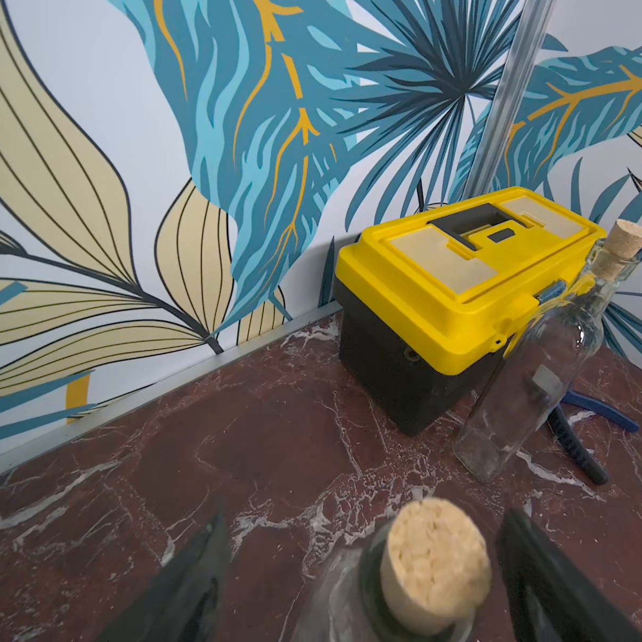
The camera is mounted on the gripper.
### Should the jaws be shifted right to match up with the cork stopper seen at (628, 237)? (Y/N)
Y

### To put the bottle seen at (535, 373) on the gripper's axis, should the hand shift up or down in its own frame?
down

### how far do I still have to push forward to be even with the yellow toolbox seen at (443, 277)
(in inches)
10.0 inches

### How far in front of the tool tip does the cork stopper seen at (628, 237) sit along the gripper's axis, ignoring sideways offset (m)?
0.172 metres

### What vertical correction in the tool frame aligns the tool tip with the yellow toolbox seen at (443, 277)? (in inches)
down 1.2 inches

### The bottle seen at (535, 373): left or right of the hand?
right

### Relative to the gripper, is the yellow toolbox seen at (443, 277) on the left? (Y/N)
N

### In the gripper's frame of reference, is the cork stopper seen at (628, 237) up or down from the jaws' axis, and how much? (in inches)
up 1.0 inches

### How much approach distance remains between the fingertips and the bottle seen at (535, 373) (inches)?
7.3 inches

